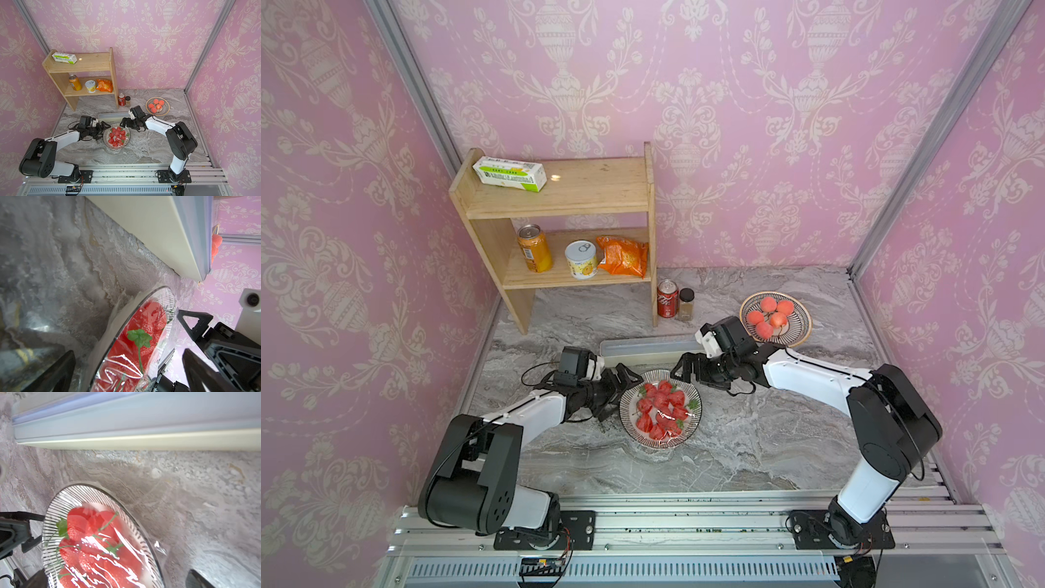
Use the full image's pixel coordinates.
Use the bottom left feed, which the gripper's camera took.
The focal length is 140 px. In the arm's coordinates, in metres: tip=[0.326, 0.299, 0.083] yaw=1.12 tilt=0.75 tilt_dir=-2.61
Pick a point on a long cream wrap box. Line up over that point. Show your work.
Long cream wrap box: at (153, 416)
Spot straight below the gripper: (138, 559)
Offset right in the picture ≈ 0.021 m
Offset up in the picture ≈ 0.095 m
Picture right, in the arm's axes = (cos(yaw), sin(yaw)) = (cos(1.12), sin(1.12)) = (0.436, 0.900)
Picture up, in the arm's axes = (-sin(yaw), cos(yaw)) = (-0.900, 0.436)
Move = offset right * picture right + offset up * picture up = 0.021 * (0.436, 0.900) + 0.095 * (-0.900, 0.436) = (-0.076, 0.060) m
Goal = tip + move = (0.326, 0.299) + (-0.076, 0.060) = (0.250, 0.359) m
Length of the move = sqrt((-0.076)^2 + 0.060^2) = 0.097 m
Lined up before moving (within 0.02 m)? 0.097 >= 0.02, so no
